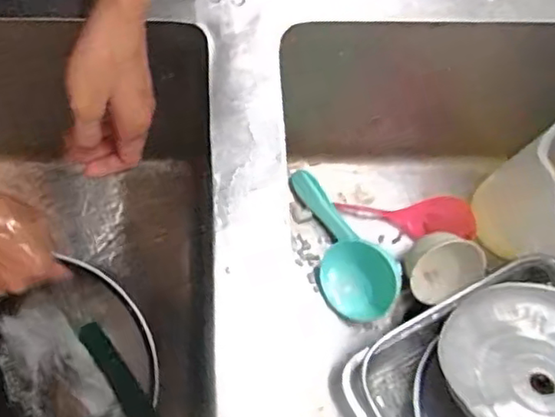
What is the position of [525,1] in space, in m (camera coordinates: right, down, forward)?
(0.219, -0.185, 0.583)

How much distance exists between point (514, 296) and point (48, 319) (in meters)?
0.55

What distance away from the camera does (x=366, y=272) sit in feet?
2.50

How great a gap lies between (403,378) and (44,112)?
1.698 ft

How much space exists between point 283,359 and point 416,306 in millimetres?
174

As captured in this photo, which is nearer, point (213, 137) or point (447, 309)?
point (213, 137)

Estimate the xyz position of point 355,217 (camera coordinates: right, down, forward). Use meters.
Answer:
(0.098, 0.012, 0.808)

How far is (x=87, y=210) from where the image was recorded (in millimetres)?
750

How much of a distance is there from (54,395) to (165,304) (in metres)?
0.17

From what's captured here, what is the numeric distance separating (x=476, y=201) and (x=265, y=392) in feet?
1.19

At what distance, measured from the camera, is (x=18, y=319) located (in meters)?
0.66

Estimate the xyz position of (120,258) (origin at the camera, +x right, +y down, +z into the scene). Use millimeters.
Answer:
(-198, 63, 740)

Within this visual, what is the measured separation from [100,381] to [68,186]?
0.26 metres

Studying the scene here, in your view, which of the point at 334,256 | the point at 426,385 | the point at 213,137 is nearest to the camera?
the point at 213,137

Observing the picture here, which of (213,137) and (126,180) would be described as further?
(126,180)

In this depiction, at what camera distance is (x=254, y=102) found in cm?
51.7

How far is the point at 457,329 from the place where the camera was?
73.2 cm

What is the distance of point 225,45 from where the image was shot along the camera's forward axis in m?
0.53

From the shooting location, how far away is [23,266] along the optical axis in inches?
20.73

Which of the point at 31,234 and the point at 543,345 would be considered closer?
the point at 31,234

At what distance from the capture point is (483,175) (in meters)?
0.82

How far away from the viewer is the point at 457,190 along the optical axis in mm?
837

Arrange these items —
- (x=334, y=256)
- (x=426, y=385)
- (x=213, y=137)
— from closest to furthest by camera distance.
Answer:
(x=213, y=137), (x=426, y=385), (x=334, y=256)
